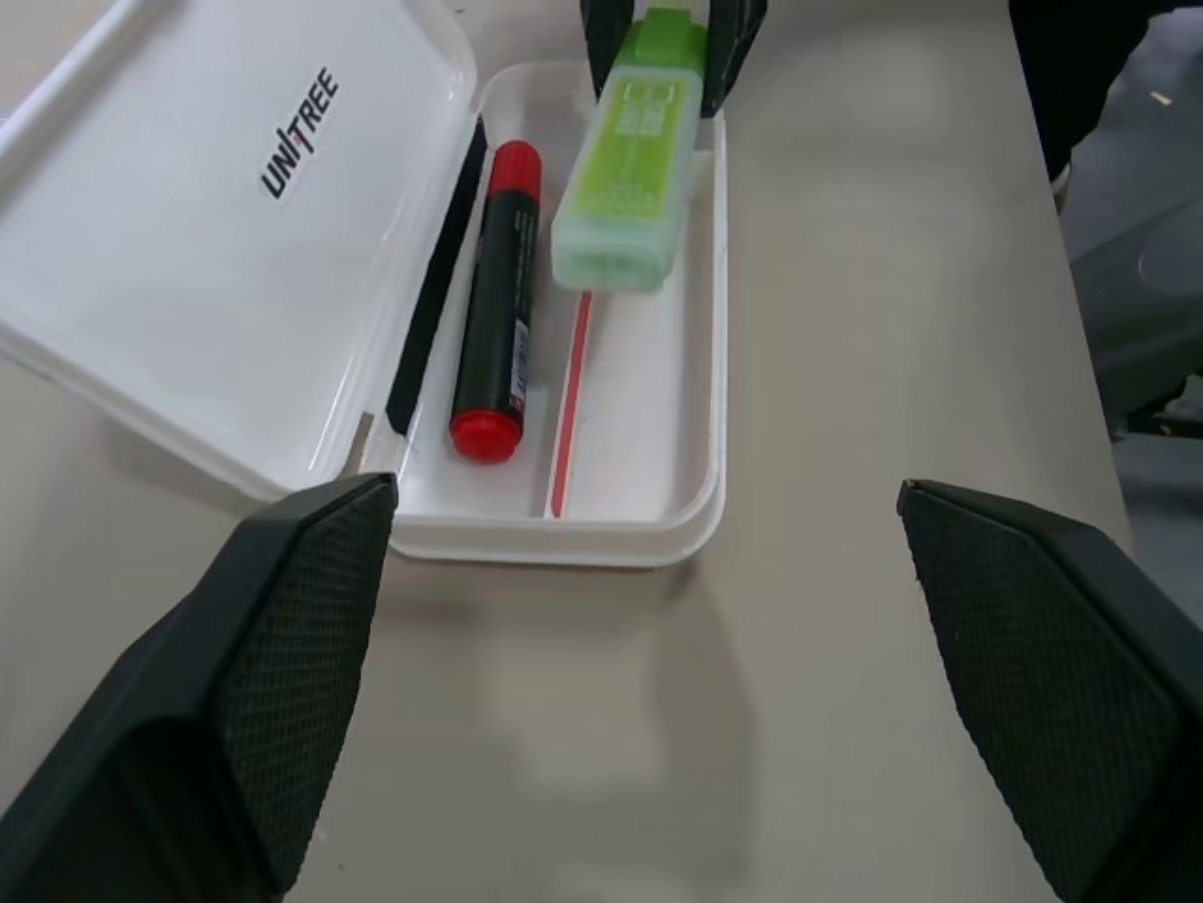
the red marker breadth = 17 mm
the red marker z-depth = 211 mm
